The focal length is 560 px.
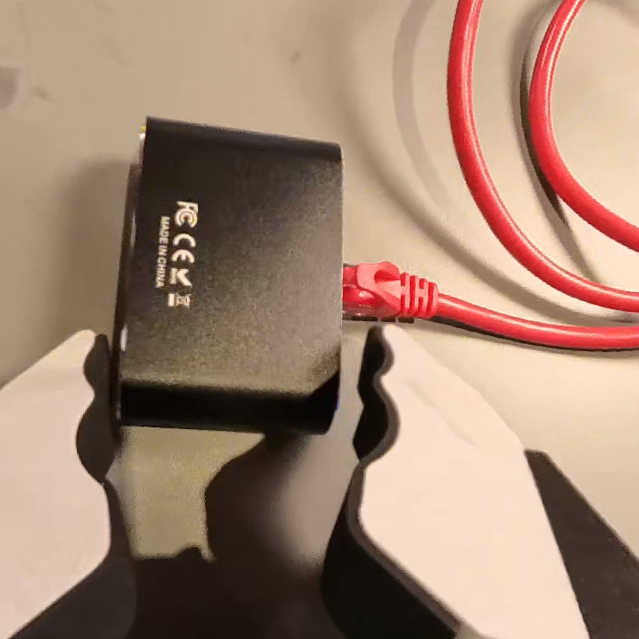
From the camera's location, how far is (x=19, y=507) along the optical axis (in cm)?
7.2

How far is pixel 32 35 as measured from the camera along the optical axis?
0.158 metres

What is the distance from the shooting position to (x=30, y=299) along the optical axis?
0.453 feet

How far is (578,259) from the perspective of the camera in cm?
18.5

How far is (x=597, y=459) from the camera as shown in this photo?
16.9 centimetres

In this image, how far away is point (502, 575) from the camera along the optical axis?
72mm

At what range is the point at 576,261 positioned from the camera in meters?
0.185

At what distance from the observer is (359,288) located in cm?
15.0

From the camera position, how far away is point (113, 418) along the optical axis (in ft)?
0.440
